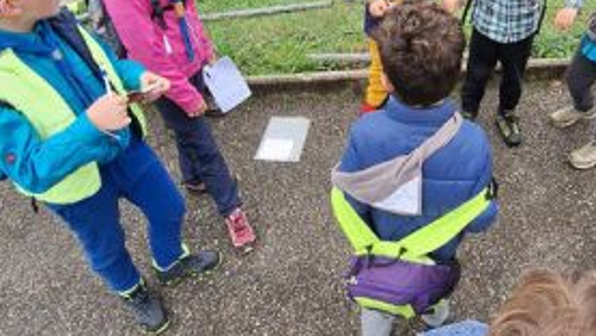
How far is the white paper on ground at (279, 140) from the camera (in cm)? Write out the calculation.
Edge pixels: (255, 158), (310, 120)
Real span ~ 43.4 cm
Span in pixels = sqrt((310 - 255)**2 + (158 - 120)**2) = 67 px
Focal length ~ 590 px
Distance = focal length * real span / span in pixels = 590 * 43.4 / 67 = 382.2 cm
